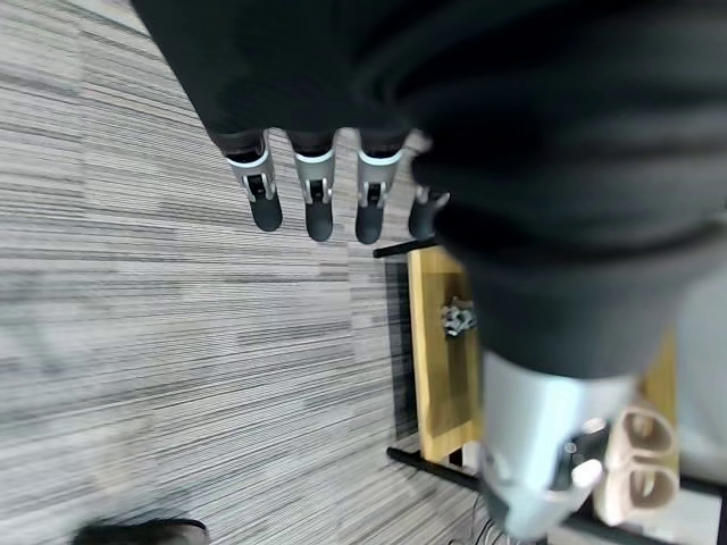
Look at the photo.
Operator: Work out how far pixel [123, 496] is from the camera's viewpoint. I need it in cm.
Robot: About 53.2 centimeters from the camera.
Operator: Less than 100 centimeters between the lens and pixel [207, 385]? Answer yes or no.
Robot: Yes.
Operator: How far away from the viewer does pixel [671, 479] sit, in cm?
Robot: Pixel [671, 479] sits about 62.1 centimeters away.
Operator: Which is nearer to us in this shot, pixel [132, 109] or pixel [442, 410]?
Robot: Pixel [132, 109], I think.
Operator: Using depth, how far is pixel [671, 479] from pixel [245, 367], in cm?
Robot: About 79.5 centimeters apart.
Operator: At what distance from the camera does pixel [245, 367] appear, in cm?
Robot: 67.6 centimeters.
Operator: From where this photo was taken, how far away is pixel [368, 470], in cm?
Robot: About 88.7 centimeters.
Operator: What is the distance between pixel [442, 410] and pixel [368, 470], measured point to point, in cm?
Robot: Around 24.0 centimeters.
